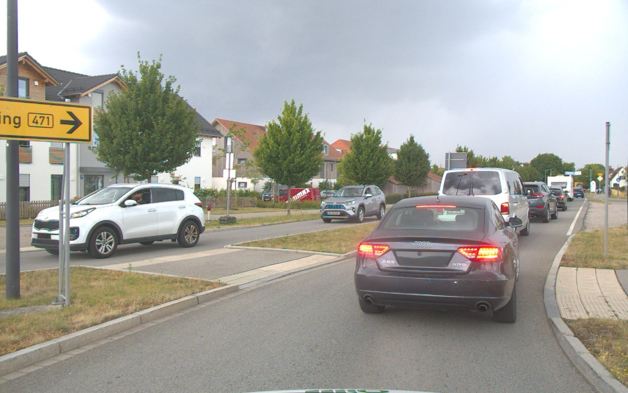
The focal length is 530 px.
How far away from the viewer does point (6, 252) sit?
13.6m

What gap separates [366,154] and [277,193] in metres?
11.0

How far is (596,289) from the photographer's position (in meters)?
7.71

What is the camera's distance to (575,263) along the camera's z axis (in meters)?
9.99

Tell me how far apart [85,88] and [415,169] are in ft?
103

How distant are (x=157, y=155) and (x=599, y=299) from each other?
1836cm

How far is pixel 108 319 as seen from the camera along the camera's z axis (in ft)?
19.3

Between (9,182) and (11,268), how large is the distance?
986 inches

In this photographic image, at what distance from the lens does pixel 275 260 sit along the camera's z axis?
11.3 meters

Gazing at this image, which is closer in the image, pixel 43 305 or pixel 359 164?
pixel 43 305

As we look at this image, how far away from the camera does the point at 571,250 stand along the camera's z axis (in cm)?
1170

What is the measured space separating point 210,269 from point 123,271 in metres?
1.57

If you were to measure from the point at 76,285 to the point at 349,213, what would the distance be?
15910 millimetres

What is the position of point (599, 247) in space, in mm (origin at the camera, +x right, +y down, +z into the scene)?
(6462, 1190, 12199)

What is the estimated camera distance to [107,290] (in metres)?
7.78

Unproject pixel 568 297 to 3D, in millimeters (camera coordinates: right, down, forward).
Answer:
(3384, 1353, 7178)

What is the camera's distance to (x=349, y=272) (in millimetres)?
9952

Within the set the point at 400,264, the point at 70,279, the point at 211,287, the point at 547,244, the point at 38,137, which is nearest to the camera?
the point at 400,264

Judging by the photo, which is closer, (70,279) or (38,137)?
(38,137)

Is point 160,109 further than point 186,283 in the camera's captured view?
Yes

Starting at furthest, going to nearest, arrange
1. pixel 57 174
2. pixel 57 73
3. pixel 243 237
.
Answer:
1. pixel 57 73
2. pixel 57 174
3. pixel 243 237

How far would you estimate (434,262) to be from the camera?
5.46 m

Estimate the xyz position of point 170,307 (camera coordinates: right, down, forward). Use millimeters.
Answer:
(-1857, 1356, 6590)
